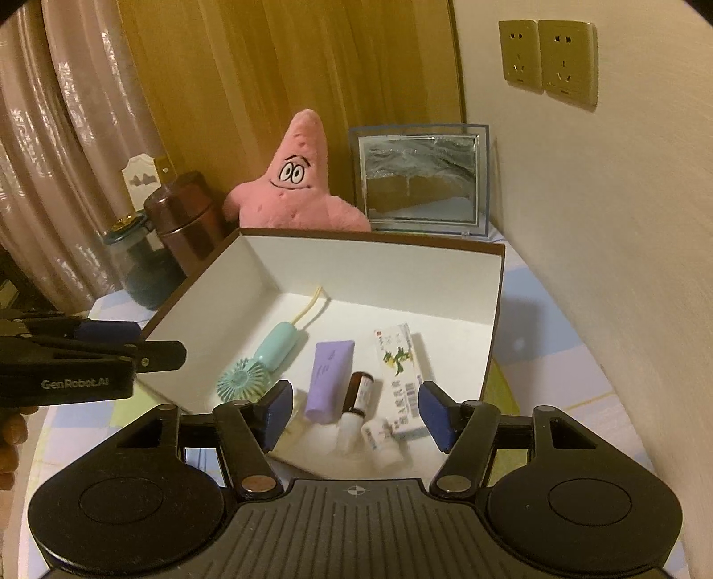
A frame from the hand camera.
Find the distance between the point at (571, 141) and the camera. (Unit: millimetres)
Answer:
Around 262 mm
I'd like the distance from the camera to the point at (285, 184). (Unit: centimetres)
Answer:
Around 44.7 cm
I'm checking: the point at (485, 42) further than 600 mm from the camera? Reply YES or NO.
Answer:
NO
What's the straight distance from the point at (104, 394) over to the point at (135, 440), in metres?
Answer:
Around 0.075 m
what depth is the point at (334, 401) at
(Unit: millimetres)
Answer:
Around 336 mm
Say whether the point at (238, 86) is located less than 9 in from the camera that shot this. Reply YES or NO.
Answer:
NO
